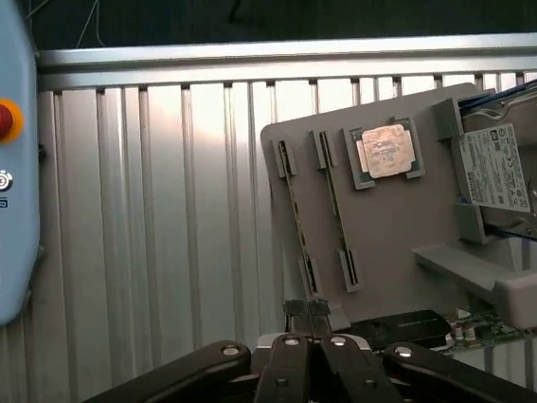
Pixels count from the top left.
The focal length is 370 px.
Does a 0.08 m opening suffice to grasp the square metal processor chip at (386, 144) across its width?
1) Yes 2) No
1
